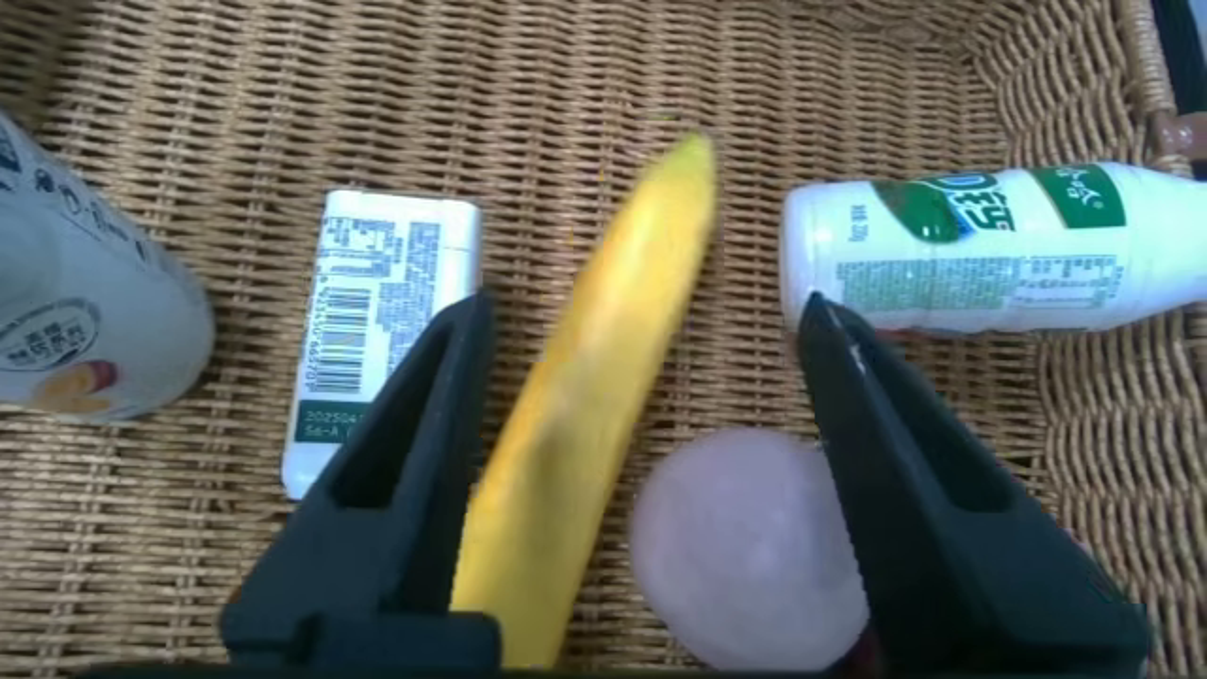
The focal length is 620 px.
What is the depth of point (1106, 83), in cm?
22.8
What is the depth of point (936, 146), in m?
0.262
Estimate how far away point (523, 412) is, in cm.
17.5
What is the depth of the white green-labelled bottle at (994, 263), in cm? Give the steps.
Actual size: about 4.7 cm
Endpoints: (992, 175), (996, 329)
Apparent size = sqrt((996 - 992)^2 + (329 - 175)^2) = 154 px
Distance = focal length * actual size / apparent size = 620 * 4.7 / 154 = 18.9 cm
